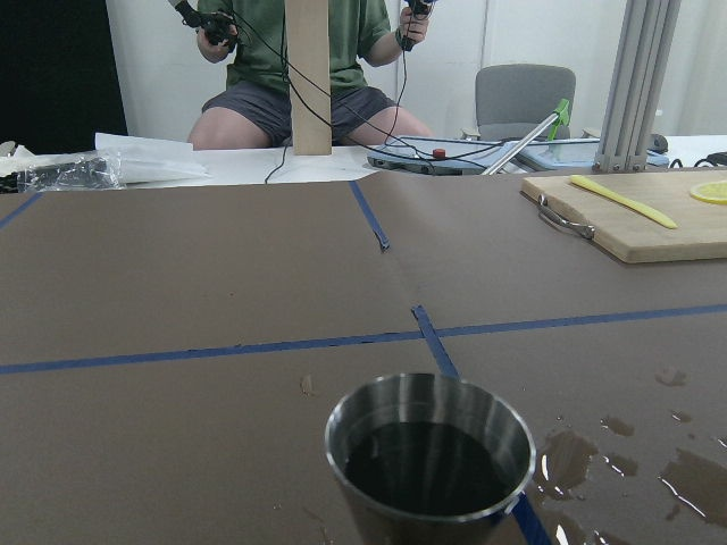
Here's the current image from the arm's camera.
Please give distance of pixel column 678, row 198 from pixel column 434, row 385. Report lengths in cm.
About 56.0 cm, straight-line.
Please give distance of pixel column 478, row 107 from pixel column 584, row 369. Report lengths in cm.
About 217.6 cm, straight-line.
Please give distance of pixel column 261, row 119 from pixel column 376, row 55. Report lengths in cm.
About 44.2 cm, straight-line.
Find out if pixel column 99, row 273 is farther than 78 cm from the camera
No.
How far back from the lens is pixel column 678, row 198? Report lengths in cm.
It's roughly 61.3 cm from the lens.
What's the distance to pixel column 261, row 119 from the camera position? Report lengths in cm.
Pixel column 261, row 119 sits about 150.4 cm away.
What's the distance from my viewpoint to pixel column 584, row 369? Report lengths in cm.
Looks like 34.3 cm.
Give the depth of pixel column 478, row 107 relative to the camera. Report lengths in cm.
233.2 cm.
